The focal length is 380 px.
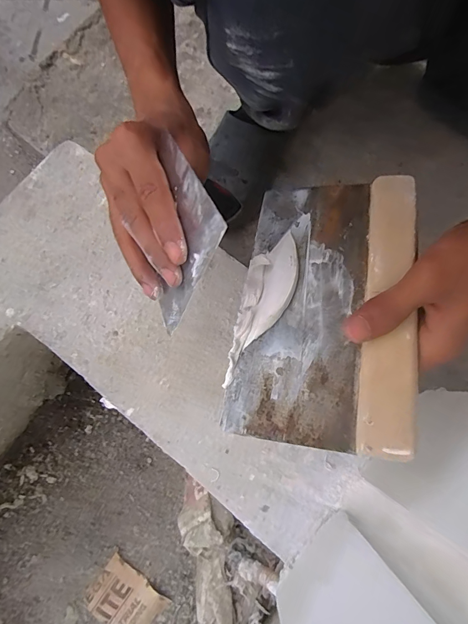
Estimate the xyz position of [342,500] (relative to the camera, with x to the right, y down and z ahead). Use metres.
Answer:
(0.104, 0.180, 0.359)

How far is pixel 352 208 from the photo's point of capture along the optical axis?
0.28 m

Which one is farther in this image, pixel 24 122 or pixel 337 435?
pixel 24 122

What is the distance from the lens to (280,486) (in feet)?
1.20

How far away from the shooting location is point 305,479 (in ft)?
1.20

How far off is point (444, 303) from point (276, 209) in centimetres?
14.5

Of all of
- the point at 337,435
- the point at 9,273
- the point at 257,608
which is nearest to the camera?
the point at 337,435

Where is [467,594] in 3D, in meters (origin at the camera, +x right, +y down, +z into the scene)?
(0.121, 0.147, 0.195)

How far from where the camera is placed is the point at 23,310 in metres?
0.41

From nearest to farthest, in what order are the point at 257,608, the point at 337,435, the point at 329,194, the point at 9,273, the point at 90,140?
the point at 337,435 < the point at 329,194 < the point at 9,273 < the point at 257,608 < the point at 90,140

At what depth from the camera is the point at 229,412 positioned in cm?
24.5

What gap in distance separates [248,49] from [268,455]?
0.33 metres

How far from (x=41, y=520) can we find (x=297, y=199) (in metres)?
0.64

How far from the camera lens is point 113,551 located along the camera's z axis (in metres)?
0.58

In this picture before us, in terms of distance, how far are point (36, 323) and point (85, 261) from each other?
0.278 feet

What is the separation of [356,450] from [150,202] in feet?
0.61

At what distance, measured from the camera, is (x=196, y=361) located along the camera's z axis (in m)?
0.39

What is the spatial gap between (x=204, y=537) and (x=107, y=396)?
0.798 feet

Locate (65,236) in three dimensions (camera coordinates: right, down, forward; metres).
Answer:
(-0.190, -0.085, 0.423)

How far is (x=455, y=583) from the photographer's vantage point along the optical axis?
0.674 ft

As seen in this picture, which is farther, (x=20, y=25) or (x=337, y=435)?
(x=20, y=25)

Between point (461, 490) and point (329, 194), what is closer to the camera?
point (461, 490)

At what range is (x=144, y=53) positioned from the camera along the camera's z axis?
1.028 ft
